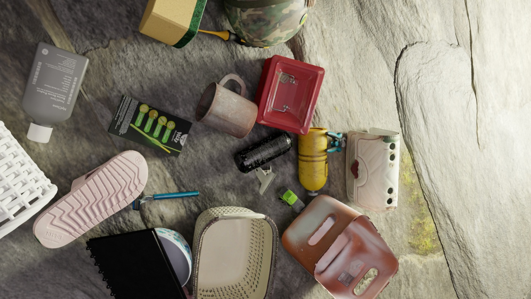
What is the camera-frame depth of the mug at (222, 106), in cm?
81.1
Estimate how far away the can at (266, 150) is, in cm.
88.2
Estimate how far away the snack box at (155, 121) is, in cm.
78.6
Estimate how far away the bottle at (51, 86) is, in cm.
69.6
